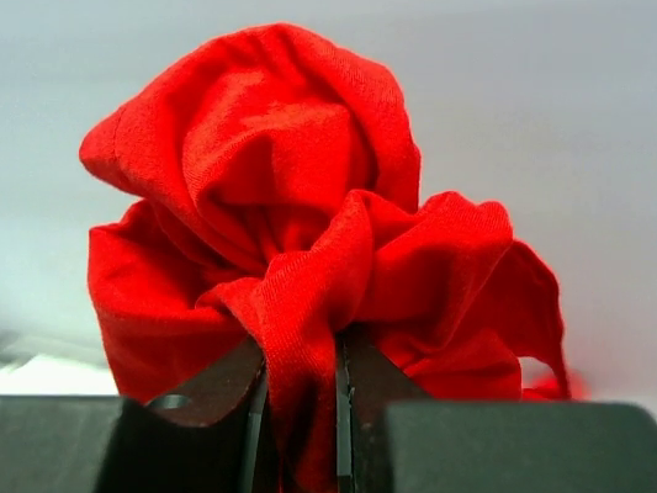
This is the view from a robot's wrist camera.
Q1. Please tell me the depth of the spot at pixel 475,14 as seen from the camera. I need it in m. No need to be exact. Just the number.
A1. 0.38

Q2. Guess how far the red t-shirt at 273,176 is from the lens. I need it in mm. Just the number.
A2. 125

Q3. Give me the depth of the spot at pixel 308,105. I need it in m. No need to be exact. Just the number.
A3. 0.13

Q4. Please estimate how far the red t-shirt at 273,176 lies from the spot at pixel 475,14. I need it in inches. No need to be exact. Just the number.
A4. 13

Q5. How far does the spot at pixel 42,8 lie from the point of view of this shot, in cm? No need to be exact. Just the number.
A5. 51

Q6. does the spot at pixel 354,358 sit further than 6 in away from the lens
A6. Nope

